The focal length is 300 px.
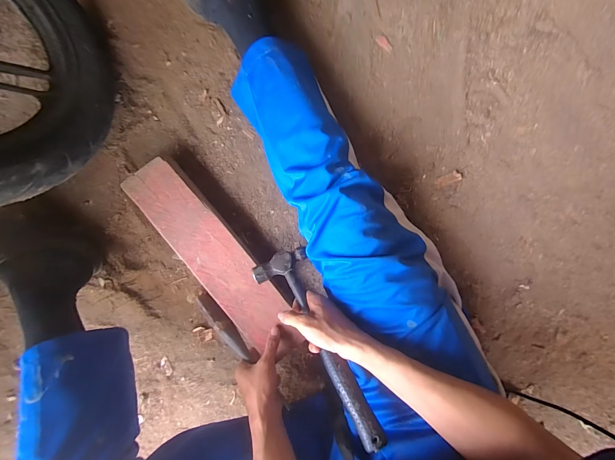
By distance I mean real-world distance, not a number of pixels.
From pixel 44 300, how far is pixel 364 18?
28.94 inches

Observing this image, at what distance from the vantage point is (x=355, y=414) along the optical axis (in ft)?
1.31

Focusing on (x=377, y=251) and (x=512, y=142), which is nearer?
(x=377, y=251)

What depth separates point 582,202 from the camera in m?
0.50

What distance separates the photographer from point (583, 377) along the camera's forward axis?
511 mm

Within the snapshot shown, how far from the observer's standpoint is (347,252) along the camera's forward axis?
0.42 m

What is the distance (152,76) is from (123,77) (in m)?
0.06

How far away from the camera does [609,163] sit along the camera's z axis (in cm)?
49.4

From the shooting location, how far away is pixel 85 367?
1.533 feet

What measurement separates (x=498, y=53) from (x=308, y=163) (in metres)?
0.38

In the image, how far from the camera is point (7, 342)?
25.51 inches

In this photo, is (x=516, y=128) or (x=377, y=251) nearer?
(x=377, y=251)

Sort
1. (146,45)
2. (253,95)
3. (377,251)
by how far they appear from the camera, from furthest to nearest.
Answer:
(146,45) → (253,95) → (377,251)

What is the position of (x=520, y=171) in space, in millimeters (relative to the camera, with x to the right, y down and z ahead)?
(367, -101, 512)

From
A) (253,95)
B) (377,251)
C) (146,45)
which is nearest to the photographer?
(377,251)

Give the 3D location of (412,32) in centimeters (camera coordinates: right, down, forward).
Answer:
(18.1, -33.8, 51.2)

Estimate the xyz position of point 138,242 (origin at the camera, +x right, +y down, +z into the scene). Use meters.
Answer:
(-0.338, 0.026, 0.603)

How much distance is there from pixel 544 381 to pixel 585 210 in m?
0.30

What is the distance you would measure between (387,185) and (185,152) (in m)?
0.39

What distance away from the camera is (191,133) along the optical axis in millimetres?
573

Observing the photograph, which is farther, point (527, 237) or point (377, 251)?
point (527, 237)

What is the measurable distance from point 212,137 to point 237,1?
0.22m

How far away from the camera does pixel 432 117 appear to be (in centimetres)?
52.1
